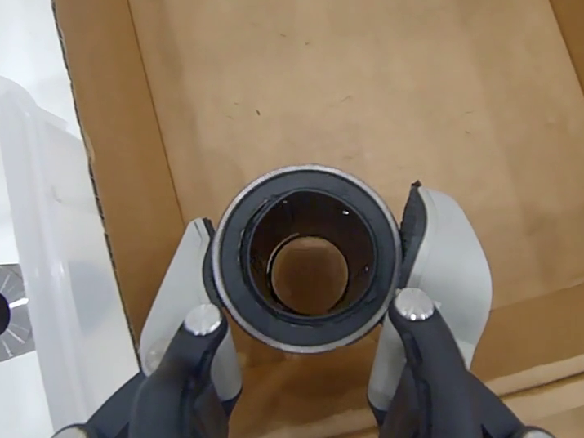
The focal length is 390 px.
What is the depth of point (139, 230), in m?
0.146
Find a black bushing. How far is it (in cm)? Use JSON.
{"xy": [234, 278], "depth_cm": 10.5}
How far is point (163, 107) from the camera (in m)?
0.193
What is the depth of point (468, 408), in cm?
6.9
